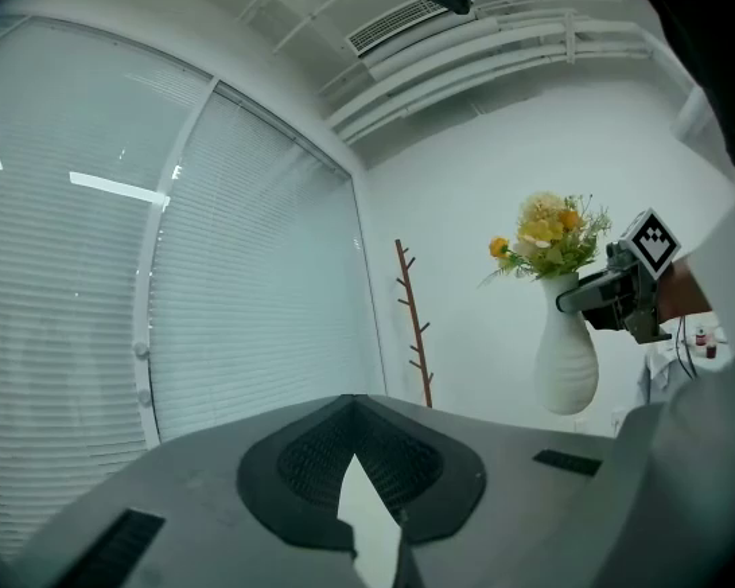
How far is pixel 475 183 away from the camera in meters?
1.170

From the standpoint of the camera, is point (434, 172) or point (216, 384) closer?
point (216, 384)

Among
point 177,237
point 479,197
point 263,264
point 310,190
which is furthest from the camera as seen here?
point 479,197

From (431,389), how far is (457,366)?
20.3cm

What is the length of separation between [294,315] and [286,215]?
411 millimetres

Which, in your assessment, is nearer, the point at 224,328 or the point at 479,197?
the point at 224,328

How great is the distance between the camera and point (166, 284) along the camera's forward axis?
0.349 metres

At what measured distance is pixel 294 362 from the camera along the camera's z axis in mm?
628

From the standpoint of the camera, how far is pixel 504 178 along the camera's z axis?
3.562 feet

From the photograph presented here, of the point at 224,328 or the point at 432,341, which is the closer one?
the point at 224,328

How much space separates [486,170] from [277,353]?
157.6cm

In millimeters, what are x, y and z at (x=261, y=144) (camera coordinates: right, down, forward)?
(-452, -669, 710)

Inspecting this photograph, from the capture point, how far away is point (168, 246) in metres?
0.366

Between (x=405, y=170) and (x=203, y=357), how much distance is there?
166.9cm

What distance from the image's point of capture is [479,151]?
3.850 ft

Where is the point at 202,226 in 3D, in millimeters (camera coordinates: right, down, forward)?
(-462, -196, 454)

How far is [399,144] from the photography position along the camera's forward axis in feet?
4.890

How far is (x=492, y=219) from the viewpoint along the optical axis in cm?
110.5

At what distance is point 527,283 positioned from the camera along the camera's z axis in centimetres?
98.0

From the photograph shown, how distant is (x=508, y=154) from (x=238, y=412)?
1915mm

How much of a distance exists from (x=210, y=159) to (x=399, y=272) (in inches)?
45.34

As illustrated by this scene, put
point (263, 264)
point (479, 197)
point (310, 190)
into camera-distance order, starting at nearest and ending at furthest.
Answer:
1. point (263, 264)
2. point (310, 190)
3. point (479, 197)

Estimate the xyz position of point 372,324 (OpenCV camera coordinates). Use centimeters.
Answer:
(2.7, 17.2, 111.7)
